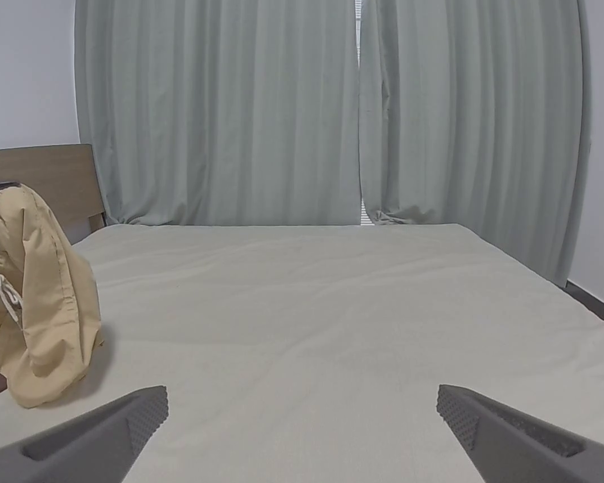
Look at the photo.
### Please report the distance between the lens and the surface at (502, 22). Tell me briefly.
Estimated at 41.8 inches.

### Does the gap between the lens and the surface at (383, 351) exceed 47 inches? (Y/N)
N

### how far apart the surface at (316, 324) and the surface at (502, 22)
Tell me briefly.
Estimated: 65.5 inches.

